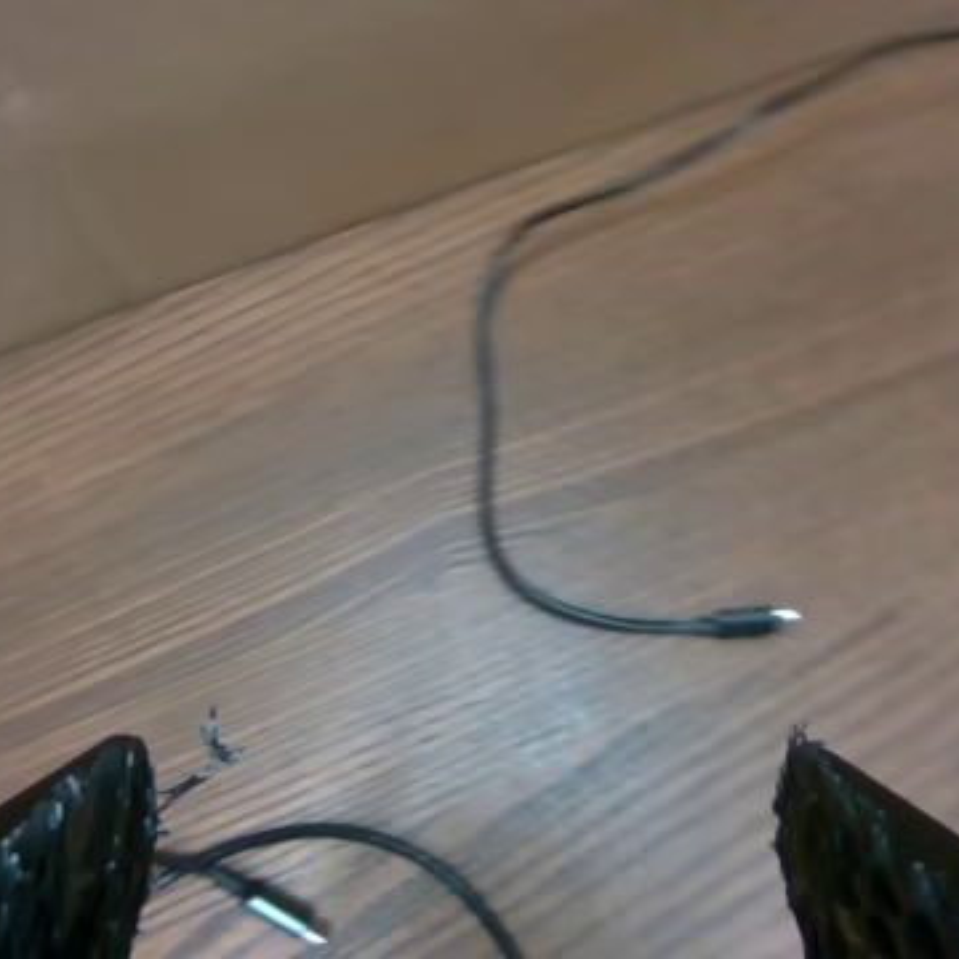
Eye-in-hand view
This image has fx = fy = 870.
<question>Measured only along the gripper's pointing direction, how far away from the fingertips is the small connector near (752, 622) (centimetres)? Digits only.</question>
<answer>20</answer>
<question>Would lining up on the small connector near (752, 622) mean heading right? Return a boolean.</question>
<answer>true</answer>
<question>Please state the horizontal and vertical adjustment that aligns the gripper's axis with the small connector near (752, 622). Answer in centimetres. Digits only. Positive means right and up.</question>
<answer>10, -12</answer>
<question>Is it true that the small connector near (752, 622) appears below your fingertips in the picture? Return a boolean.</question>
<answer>false</answer>
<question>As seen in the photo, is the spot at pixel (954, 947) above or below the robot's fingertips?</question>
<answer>below</answer>
